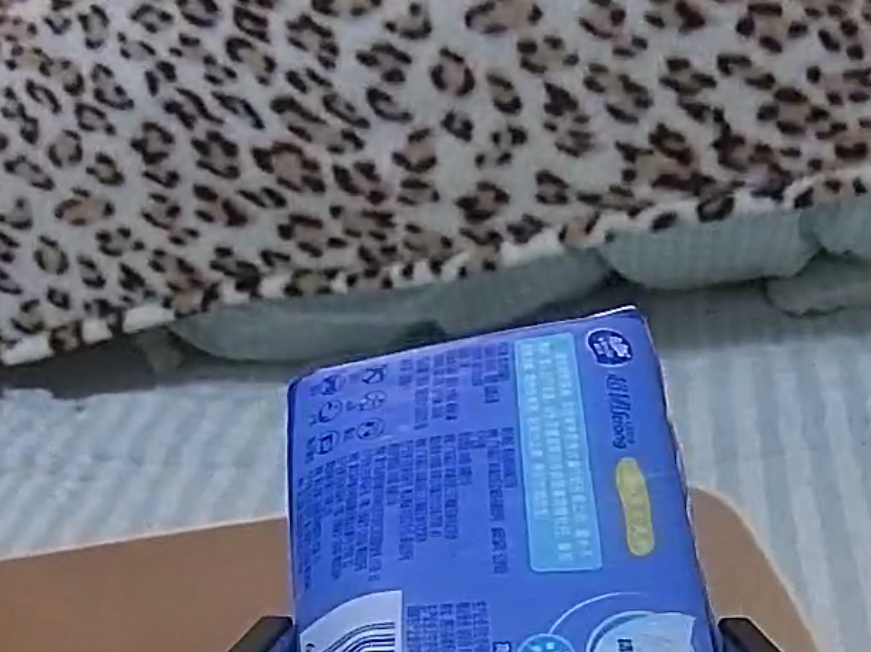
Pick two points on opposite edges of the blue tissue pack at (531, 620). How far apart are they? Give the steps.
True span ≈ 5.2 cm
Edge pixels: (294, 620), (711, 620)
Span in pixels = 711 − 294 = 417 px
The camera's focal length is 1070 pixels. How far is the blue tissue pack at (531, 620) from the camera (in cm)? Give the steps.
Depth = focal length × true span ÷ span in pixels = 1070 × 5.2 ÷ 417 = 13.3 cm
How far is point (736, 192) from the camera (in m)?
0.613
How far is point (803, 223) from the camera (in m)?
0.676
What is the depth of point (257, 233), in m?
0.654
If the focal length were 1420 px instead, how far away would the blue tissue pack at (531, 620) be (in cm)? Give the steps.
Depth = focal length × true span ÷ span in pixels = 1420 × 5.2 ÷ 417 = 17.7 cm
